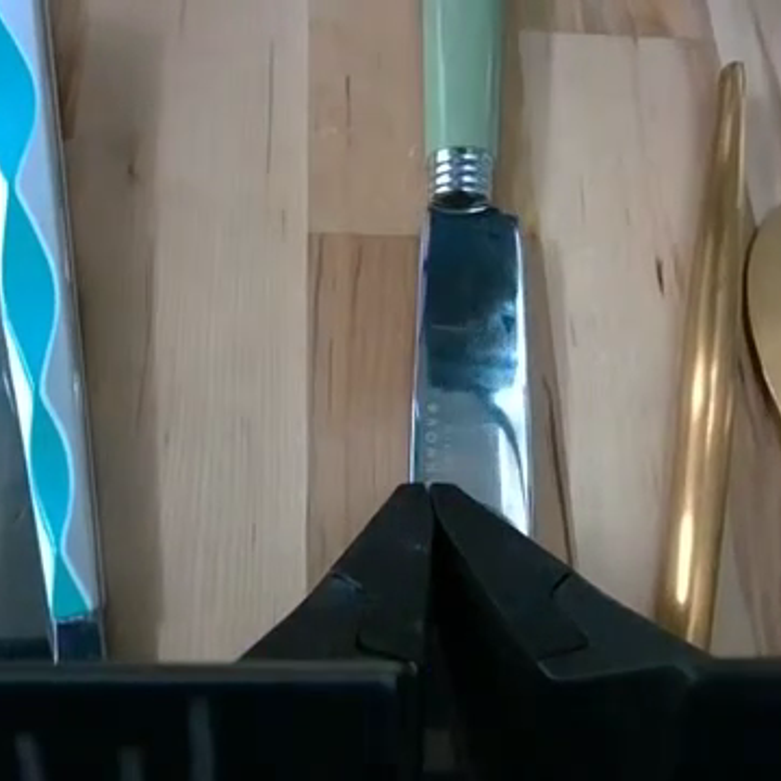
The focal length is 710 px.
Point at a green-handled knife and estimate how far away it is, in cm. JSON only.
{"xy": [471, 424], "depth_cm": 11.2}
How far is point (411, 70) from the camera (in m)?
0.139
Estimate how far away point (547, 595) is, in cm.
6.9
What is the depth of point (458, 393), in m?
0.114
